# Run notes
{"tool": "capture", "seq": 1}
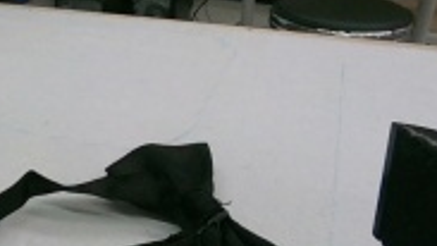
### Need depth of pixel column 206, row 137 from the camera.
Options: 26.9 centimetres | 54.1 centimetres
26.9 centimetres

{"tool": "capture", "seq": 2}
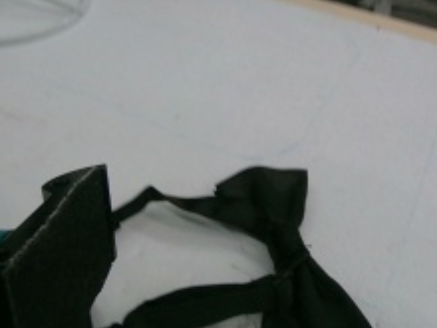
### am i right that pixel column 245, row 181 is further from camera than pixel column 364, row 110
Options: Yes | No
No

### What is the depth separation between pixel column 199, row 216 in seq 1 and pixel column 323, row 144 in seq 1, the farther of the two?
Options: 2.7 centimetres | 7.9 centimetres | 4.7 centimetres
7.9 centimetres

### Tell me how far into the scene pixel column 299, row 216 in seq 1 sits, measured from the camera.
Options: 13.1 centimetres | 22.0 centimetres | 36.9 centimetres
22.0 centimetres

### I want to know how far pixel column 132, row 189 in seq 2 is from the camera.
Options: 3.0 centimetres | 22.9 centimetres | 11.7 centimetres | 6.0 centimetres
22.9 centimetres

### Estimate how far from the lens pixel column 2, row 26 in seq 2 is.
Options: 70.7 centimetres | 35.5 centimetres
35.5 centimetres

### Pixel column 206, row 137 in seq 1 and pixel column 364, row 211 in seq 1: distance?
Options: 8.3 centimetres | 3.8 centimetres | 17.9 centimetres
8.3 centimetres

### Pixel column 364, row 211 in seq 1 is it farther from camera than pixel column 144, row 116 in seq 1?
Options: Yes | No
No

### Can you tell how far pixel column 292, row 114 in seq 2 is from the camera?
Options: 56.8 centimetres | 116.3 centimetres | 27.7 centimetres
27.7 centimetres

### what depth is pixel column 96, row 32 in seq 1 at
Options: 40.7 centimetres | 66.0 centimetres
40.7 centimetres

